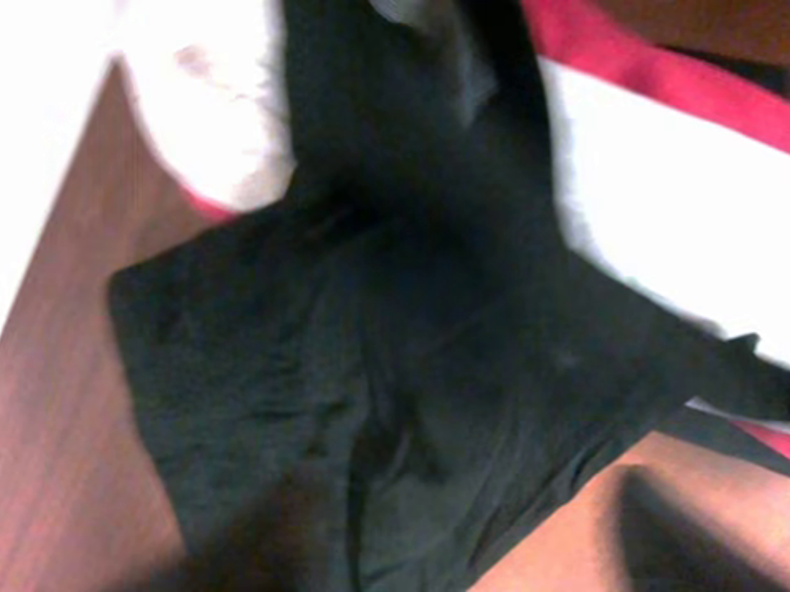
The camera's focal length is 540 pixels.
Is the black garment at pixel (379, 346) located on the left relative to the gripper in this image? Yes.
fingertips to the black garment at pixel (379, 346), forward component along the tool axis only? 26.4 centimeters.
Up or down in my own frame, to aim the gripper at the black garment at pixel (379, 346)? Down.
